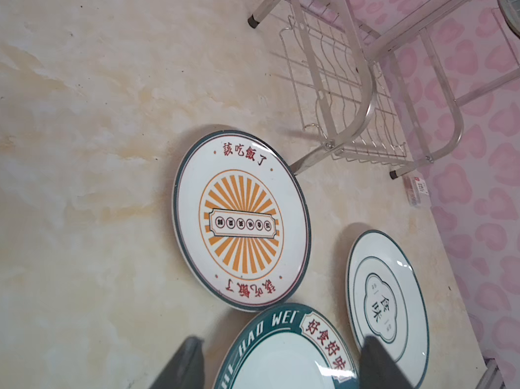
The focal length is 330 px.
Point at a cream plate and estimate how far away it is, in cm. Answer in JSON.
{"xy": [240, 210], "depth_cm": 36.2}
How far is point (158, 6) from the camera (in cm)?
38.4
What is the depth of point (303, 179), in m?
0.461
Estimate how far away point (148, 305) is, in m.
0.266
